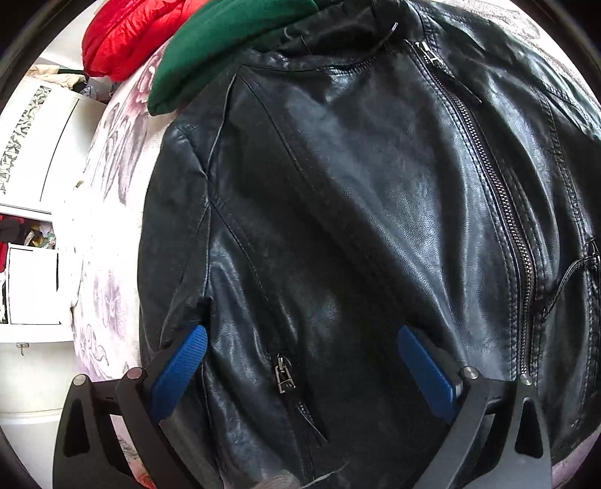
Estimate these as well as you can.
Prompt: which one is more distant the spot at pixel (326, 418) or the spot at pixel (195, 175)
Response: the spot at pixel (195, 175)

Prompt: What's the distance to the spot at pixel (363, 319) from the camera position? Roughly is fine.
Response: roughly 14 cm

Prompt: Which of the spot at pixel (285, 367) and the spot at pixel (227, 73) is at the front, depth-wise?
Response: the spot at pixel (285, 367)

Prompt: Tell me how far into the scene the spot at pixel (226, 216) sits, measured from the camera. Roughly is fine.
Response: roughly 19 cm

